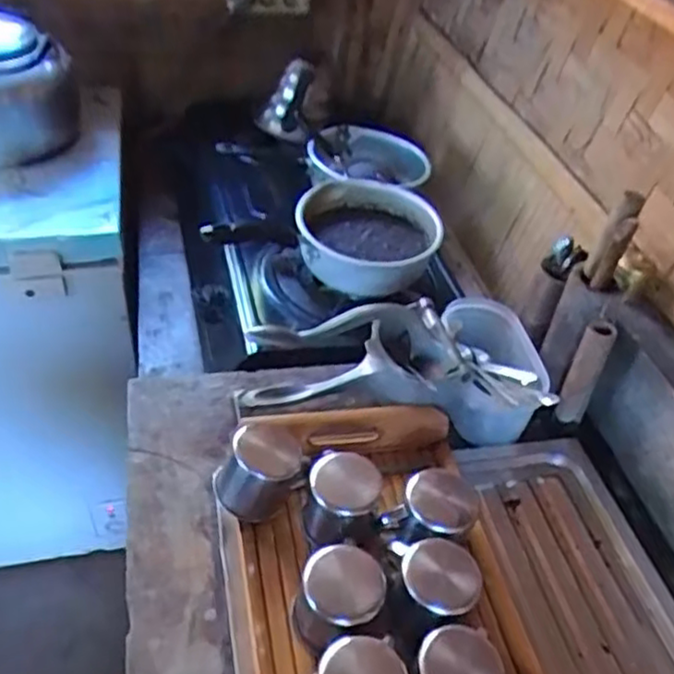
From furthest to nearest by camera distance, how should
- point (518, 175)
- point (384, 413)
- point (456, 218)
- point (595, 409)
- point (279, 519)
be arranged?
point (456, 218), point (518, 175), point (595, 409), point (384, 413), point (279, 519)

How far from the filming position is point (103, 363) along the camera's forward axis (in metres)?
1.229

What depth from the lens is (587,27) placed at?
95.6cm

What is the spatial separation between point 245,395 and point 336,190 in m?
0.391

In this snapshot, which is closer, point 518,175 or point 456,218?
point 518,175

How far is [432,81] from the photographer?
1386 millimetres

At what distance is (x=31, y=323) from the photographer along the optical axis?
1.122 meters

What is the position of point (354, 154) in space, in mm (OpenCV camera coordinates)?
(29, -307, 1166)

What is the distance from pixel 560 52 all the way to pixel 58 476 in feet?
3.903

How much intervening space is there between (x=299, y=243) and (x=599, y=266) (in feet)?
1.272

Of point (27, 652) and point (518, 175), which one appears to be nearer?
point (518, 175)

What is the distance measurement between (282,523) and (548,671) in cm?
25.9

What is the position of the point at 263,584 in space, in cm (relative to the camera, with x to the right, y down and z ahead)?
(-6.5, 21.9, 61.2)

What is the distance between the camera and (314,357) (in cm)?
82.8

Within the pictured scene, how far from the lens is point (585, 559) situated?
0.667m

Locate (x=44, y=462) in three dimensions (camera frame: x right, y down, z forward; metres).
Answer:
(-0.574, 0.246, 1.357)

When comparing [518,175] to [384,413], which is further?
[518,175]

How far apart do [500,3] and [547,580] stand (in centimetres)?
92.2

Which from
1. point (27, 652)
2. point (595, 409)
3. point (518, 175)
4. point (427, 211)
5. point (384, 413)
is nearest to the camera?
point (384, 413)

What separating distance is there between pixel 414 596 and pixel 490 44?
3.094ft

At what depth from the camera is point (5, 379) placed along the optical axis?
47.48 inches

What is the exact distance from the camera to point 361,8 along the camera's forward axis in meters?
1.365

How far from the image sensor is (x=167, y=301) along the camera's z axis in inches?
40.14
